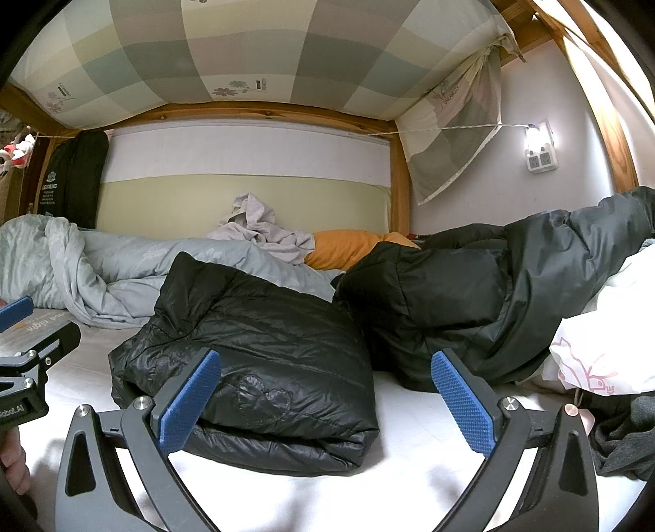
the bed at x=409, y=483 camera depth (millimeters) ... 147
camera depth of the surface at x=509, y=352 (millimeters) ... 220
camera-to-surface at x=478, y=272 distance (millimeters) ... 279
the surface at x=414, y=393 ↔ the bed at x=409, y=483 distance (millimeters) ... 173
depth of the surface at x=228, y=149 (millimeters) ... 963
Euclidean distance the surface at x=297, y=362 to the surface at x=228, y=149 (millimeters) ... 1074
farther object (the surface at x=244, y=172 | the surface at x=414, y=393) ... surface at x=244, y=172
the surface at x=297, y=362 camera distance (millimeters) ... 205
